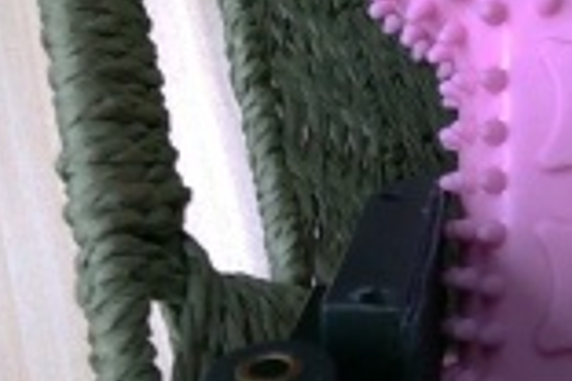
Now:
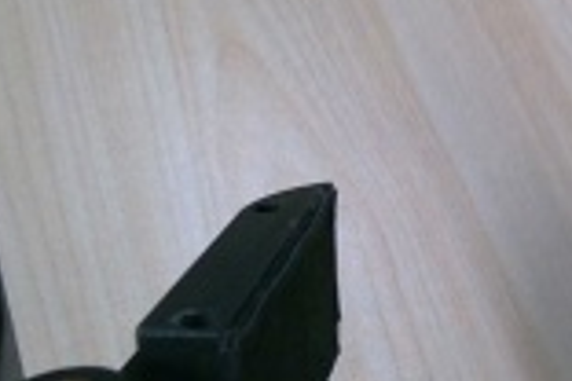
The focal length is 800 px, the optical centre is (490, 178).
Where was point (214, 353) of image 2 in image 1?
on the gripper
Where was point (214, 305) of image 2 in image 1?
on the gripper
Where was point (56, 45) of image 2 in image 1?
out of view
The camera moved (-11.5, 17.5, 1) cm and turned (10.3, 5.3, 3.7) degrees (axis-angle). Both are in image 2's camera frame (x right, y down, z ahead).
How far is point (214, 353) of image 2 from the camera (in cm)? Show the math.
Match in image 1: it moves with the camera, so can't triangulate
Estimated depth ≈ 6.7 cm
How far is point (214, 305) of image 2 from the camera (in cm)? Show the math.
Match in image 1: it moves with the camera, so can't triangulate
Estimated depth ≈ 7.2 cm
